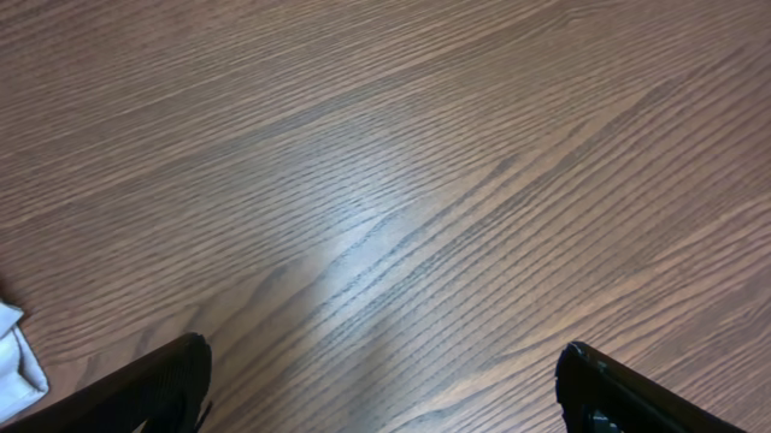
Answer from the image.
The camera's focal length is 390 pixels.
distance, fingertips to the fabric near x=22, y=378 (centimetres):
23.2
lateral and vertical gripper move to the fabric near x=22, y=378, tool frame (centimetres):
left by 19.6 / down by 9.8
